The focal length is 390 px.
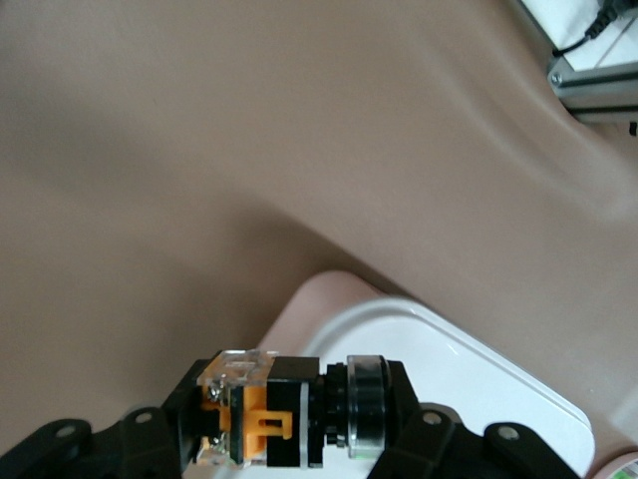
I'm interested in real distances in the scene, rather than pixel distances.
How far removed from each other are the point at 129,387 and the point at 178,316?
0.09 metres

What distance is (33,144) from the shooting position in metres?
0.32

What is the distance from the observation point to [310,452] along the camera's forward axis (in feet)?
0.41

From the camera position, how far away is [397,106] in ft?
1.26

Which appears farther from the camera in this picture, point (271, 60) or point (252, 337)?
point (252, 337)

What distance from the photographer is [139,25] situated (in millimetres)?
311

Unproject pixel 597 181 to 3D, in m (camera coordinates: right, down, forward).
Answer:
(0.339, -0.077, 0.471)

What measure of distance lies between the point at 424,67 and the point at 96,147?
1.024 feet

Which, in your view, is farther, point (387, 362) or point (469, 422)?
point (469, 422)

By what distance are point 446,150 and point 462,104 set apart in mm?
49

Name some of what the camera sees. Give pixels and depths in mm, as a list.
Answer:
- box (469, 379): 298 mm
- switch (285, 408): 123 mm

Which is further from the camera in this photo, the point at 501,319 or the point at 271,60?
the point at 501,319

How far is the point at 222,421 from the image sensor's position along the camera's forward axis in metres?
0.12

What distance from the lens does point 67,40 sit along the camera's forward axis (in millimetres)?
302

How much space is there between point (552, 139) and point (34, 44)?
0.51m

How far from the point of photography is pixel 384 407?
4.98 inches

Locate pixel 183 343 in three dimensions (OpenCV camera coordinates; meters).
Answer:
(-0.142, 0.102, 0.394)

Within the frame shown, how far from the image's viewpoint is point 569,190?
0.47 metres
